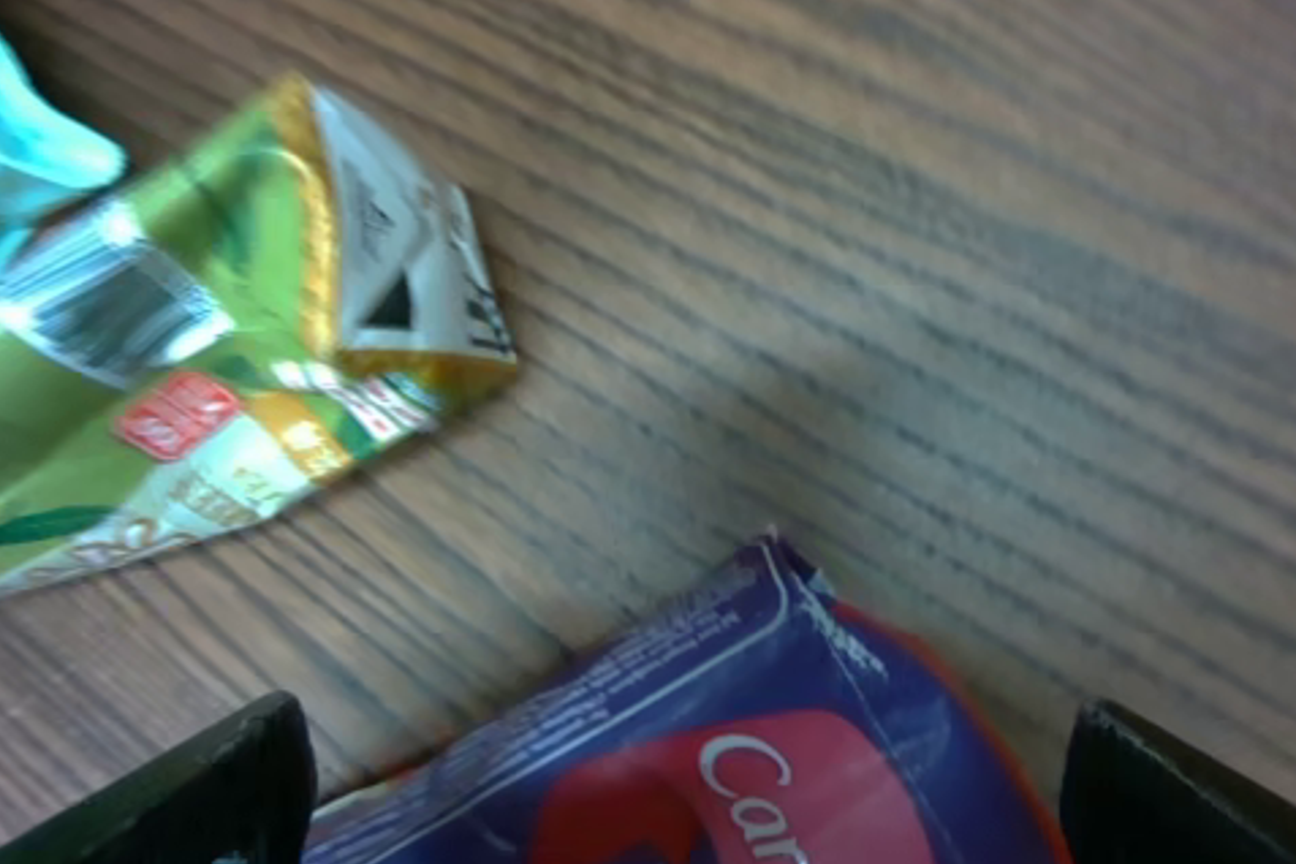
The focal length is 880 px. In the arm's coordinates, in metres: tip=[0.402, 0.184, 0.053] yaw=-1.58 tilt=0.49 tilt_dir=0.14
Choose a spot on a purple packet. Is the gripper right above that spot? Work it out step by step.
Purple packet: at (753, 767)
Going straight down, the gripper lands at: (684, 728)
Error right in the picture ≈ 0.008 m
Error up in the picture ≈ -0.004 m
Picture right, in the arm's axes = (cos(yaw), sin(yaw)) = (cos(-1.58), sin(-1.58)) = (-0.009, -1.000)
Picture up, in the arm's axes = (-sin(yaw), cos(yaw)) = (1.000, -0.009)
Move = error right * picture right + error up * picture up = 0.008 * (-0.009, -1.000) + (-0.004) * (1.000, -0.009) = (-0.004, -0.008) m
New position = tip + move = (0.402, 0.184) + (-0.004, -0.008) = (0.398, 0.176) m
Distance to move = sqrt((-0.004)^2 + (-0.008)^2) = 0.009 m
Lined up (within 0.02 m)? 0.009 < 0.02, so yes
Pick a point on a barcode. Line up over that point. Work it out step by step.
Barcode: at (101, 302)
Going straight down, the gripper lands at: (684, 728)
Error right in the picture ≈ -0.073 m
Error up in the picture ≈ 0.049 m
Picture right, in the arm's axes = (cos(yaw), sin(yaw)) = (cos(-1.58), sin(-1.58)) = (-0.009, -1.000)
Picture up, in the arm's axes = (-sin(yaw), cos(yaw)) = (1.000, -0.009)
Move = error right * picture right + error up * picture up = -0.073 * (-0.009, -1.000) + 0.049 * (1.000, -0.009) = (0.050, 0.073) m
New position = tip + move = (0.402, 0.184) + (0.050, 0.073) = (0.452, 0.257) m
Distance to move = sqrt(0.050^2 + 0.073^2) = 0.088 m
Lined up to begin with (within 0.02 m)? 0.088 >= 0.02, so no
